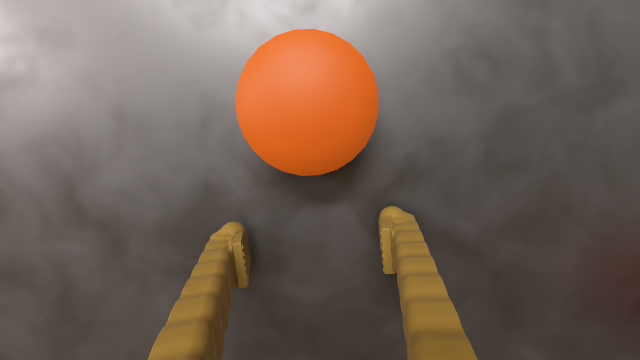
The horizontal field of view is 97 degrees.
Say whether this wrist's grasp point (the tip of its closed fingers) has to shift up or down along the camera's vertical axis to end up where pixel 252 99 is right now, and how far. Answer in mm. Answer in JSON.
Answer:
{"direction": "up", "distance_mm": 96}

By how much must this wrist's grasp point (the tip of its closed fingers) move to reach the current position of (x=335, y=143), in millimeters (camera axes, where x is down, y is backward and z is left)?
(-70, 55, -14)

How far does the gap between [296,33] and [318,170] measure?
0.08 meters

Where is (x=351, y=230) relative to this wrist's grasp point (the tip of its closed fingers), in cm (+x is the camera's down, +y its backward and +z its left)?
(-0.7, -0.4, -3.0)

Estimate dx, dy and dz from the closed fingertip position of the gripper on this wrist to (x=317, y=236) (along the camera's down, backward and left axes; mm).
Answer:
(-2, -5, -2)

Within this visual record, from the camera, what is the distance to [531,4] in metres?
0.21

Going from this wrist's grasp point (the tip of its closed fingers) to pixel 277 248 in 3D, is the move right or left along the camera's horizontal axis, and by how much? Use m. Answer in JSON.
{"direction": "left", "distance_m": 0.030}

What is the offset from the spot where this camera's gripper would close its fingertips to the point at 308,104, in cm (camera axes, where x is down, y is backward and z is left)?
(-9.2, 5.8, 0.2)

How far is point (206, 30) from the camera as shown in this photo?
0.694 ft

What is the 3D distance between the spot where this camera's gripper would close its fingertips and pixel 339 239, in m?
0.02

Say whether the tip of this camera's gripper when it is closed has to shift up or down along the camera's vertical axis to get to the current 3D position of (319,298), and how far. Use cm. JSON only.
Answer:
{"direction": "down", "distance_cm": 5.2}

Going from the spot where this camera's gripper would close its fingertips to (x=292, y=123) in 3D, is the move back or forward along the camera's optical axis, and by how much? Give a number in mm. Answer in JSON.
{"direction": "back", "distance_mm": 57}

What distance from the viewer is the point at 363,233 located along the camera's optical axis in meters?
0.23

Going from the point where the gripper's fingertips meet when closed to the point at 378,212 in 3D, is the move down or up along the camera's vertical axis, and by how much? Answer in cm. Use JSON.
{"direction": "up", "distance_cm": 2.2}

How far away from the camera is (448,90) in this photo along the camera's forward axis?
218 millimetres

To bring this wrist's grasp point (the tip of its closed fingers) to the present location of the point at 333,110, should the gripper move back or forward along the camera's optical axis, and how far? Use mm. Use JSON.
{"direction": "back", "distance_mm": 58}

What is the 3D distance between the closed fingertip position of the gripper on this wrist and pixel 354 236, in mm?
33

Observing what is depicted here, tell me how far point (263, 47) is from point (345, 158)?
3.30 inches

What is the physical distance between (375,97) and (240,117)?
85 millimetres

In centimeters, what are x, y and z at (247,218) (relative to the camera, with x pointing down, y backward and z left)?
(3.1, -23.1, 5.8)
